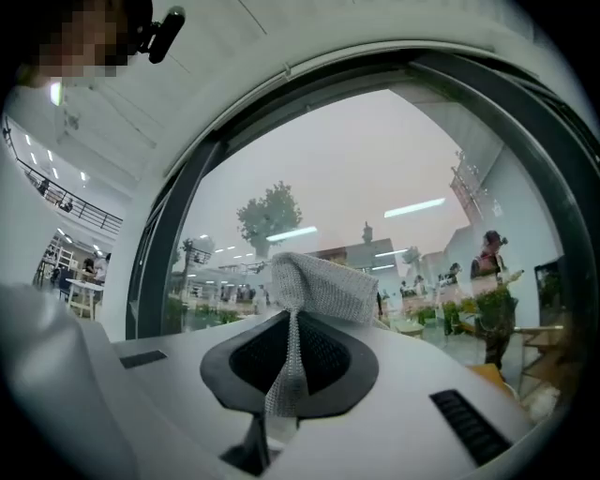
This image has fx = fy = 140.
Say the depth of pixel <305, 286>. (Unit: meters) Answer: approx. 0.092 meters
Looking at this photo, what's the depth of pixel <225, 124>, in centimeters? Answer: approx. 93.4 centimeters
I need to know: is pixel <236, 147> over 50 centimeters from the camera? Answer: yes
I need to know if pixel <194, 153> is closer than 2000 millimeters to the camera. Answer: yes
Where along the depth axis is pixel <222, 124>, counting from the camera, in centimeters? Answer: approx. 93.0 centimeters
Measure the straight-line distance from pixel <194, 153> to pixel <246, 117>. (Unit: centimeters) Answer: approx. 49.1 centimeters
